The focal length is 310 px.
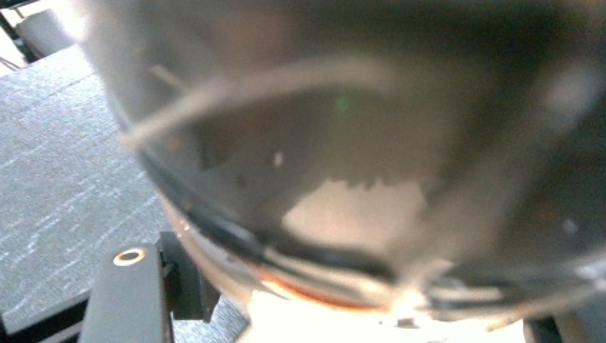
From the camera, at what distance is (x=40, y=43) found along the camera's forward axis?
113.8 cm

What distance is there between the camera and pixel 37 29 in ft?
3.918
